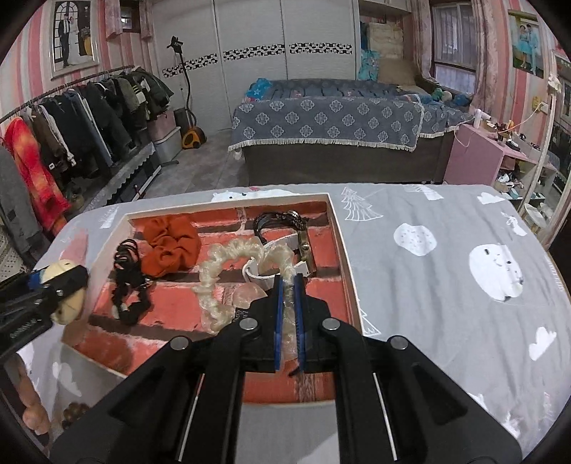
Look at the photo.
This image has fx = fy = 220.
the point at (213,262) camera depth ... 13.3cm.
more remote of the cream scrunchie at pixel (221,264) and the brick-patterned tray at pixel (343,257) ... The brick-patterned tray.
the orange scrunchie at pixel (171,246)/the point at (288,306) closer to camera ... The point at (288,306).
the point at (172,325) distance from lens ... 19.3cm.
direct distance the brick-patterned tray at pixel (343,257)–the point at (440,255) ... 13.2cm.
